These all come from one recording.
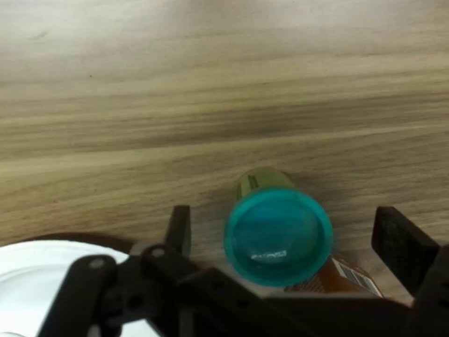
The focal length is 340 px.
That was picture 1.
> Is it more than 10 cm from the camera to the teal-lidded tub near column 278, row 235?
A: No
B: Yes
B
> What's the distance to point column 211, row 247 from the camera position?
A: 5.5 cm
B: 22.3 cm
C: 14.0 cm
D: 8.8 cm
B
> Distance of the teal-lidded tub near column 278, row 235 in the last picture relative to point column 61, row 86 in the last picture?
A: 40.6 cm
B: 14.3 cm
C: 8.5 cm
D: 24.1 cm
B
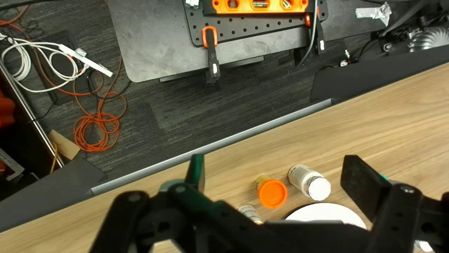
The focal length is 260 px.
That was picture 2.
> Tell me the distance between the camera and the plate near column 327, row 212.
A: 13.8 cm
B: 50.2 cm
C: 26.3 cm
B
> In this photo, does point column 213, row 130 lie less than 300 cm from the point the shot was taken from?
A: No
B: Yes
B
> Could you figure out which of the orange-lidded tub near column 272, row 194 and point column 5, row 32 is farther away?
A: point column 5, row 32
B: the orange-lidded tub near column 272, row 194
A
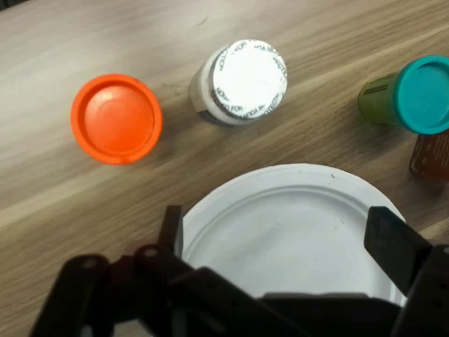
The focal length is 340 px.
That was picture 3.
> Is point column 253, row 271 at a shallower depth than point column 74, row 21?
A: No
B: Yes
A
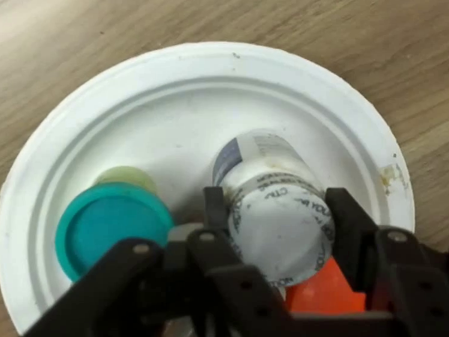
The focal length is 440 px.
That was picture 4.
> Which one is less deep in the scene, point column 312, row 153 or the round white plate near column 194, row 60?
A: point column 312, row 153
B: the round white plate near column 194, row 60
B
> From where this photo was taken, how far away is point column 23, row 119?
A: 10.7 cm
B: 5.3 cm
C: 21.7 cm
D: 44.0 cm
C
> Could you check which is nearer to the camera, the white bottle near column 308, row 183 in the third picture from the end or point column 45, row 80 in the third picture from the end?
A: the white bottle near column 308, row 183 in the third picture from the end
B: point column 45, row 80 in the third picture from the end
A
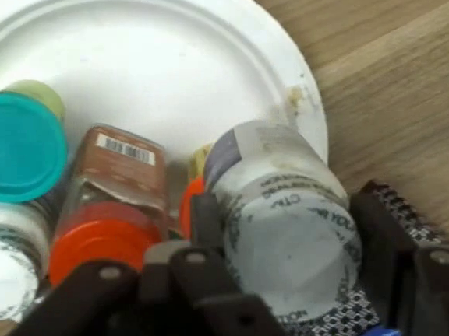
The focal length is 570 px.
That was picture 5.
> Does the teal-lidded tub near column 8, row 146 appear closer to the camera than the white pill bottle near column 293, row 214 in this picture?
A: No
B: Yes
A
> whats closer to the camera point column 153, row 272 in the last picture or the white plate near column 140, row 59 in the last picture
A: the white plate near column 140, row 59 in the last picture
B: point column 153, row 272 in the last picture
B
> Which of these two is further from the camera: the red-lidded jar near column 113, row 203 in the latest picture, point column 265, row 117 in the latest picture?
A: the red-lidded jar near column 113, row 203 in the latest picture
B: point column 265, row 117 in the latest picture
B
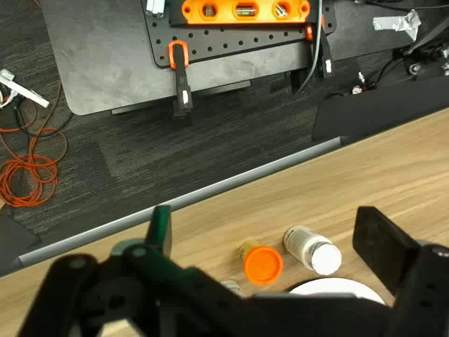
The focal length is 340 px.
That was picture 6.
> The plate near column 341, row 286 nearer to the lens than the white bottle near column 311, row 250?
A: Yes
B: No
B
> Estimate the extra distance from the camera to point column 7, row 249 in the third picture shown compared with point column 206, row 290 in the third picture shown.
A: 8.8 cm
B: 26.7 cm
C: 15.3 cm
C
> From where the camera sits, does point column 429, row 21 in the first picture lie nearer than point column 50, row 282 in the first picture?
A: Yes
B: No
A
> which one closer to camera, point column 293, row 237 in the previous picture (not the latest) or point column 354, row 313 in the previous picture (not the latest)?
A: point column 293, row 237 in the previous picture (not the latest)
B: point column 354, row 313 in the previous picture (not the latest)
A
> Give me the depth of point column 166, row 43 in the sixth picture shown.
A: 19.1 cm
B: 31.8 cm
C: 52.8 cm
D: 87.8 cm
C
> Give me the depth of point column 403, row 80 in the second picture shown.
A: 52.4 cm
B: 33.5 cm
A
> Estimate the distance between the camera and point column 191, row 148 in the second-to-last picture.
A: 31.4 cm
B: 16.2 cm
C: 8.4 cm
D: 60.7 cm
A
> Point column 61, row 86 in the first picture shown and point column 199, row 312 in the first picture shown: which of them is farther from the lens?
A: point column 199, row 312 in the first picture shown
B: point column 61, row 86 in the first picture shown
B
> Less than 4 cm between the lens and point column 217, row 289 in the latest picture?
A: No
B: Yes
A
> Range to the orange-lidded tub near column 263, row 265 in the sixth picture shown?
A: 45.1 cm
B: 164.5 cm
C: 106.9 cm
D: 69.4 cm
A
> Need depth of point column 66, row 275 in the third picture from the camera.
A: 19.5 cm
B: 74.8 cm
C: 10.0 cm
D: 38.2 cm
C
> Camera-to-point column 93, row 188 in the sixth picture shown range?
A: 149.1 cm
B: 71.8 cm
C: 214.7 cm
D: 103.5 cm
A
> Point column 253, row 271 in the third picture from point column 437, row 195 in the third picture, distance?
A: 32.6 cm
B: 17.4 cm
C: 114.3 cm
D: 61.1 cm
B
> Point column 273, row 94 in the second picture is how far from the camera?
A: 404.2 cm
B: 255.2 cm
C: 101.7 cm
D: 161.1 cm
D
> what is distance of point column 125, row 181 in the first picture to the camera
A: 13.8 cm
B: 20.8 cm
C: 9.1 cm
B
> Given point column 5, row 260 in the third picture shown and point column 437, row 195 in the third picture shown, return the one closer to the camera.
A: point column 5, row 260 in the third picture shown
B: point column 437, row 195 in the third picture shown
A
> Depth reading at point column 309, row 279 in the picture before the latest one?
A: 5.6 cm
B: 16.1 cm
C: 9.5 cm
B
